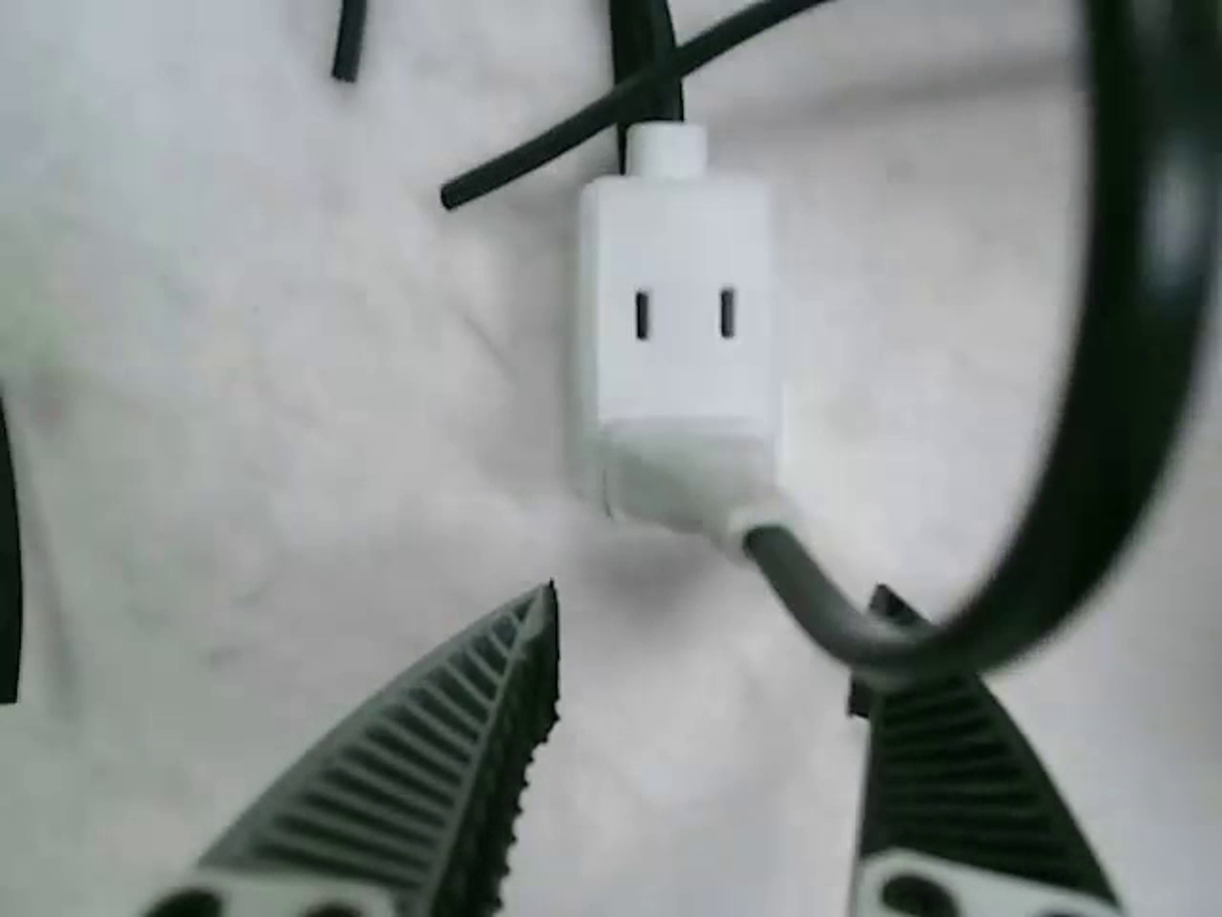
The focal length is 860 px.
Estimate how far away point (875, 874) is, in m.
0.077
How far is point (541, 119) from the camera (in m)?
0.138
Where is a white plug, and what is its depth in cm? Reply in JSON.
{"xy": [676, 392], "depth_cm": 13.2}
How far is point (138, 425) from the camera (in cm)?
15.5
